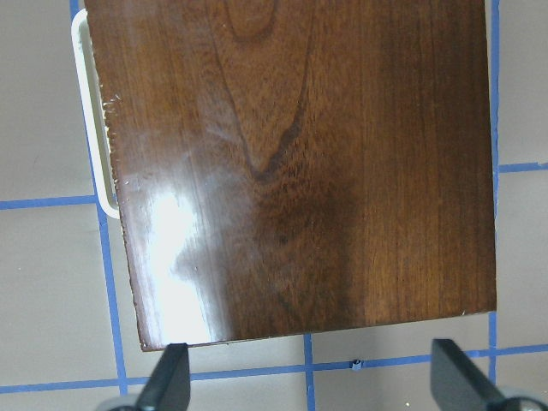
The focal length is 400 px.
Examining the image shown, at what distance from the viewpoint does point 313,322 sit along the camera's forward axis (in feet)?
0.837

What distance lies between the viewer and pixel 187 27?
0.230 meters

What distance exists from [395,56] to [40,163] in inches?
16.89

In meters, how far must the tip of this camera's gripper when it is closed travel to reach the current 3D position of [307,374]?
0.393

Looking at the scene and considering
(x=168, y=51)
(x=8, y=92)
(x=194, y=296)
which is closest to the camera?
(x=168, y=51)

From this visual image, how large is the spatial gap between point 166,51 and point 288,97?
76 mm

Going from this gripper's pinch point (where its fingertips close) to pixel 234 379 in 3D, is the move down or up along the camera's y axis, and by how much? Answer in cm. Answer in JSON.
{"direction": "down", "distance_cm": 16.7}

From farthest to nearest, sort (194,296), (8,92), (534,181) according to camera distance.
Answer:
(534,181), (8,92), (194,296)

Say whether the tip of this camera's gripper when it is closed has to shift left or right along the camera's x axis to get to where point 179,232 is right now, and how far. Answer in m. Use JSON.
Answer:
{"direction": "left", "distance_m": 0.073}

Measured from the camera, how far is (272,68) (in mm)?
234

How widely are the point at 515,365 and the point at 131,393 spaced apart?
1.667 ft

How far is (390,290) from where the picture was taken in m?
0.254

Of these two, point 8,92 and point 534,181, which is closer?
point 8,92

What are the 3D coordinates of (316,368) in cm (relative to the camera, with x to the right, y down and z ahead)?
(5.2, 21.0, 51.7)

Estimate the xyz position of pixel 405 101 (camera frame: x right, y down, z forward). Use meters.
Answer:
(0.077, -0.063, 0.238)

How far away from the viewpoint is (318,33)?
0.759ft

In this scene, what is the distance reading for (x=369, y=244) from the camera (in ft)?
0.820

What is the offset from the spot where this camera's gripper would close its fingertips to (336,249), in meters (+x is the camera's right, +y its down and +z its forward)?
(0.025, -0.031, 0.090)

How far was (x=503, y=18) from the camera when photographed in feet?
1.532

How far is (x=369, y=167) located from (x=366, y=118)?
0.096ft

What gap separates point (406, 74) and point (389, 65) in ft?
0.038

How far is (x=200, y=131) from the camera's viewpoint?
0.782 ft

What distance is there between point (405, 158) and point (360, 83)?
5.3cm

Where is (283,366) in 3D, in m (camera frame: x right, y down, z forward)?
(0.010, 0.206, 0.515)

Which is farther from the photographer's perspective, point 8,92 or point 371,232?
point 8,92

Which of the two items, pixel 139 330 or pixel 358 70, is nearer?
pixel 358 70

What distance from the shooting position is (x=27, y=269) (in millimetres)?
492
